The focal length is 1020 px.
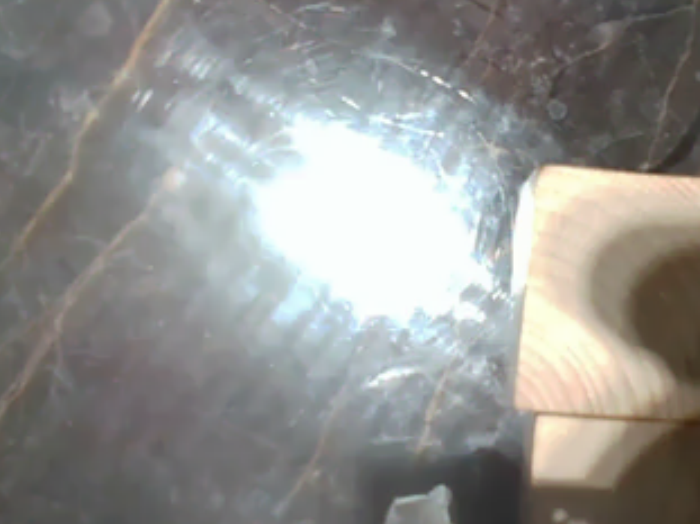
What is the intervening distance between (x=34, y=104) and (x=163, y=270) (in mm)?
52

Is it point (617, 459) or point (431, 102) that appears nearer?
point (617, 459)

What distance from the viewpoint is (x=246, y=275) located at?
0.255 meters

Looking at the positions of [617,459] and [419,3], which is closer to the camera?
[617,459]

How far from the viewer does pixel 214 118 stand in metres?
0.256

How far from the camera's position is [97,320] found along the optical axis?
260 millimetres

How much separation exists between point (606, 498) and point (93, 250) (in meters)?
0.139

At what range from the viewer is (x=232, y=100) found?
255 millimetres

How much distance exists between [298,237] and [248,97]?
3.6cm

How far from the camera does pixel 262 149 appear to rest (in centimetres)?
25.4

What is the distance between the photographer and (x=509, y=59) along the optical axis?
246 mm

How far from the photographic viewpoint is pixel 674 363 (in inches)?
7.50

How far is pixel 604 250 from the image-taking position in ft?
0.631

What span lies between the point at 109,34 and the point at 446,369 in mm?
117

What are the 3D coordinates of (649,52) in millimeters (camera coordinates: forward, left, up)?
(241, -72, 51)

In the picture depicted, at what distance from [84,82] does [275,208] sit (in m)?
0.056

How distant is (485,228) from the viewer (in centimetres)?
24.6

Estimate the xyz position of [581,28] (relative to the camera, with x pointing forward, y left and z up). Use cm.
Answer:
(24.3, -5.6, 5.7)

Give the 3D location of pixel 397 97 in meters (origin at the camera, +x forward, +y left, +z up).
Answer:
(0.249, -0.012, 0.040)

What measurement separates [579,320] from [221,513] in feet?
0.361

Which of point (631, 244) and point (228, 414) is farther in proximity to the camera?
point (228, 414)
